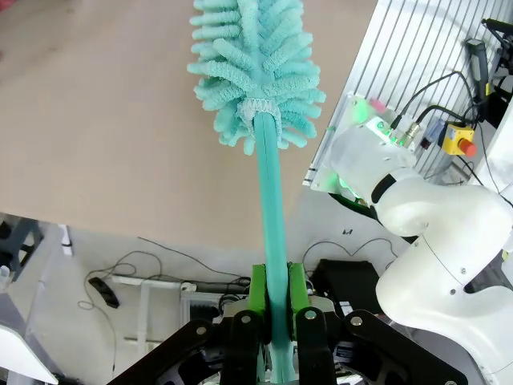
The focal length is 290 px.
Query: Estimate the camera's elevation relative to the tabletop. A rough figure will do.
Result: 16 inches.
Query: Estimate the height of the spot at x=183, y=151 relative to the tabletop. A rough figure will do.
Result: 0 inches.
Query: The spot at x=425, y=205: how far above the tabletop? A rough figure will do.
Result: 6 inches.
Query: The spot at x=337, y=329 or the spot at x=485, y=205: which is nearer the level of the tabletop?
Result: The spot at x=485, y=205.
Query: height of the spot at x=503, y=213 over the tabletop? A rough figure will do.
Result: 9 inches.
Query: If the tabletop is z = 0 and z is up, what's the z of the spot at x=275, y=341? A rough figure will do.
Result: 14 inches.
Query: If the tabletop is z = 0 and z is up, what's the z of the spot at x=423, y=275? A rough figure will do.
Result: 9 inches.
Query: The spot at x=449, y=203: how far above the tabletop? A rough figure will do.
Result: 7 inches.
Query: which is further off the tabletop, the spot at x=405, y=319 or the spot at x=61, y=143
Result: The spot at x=405, y=319.
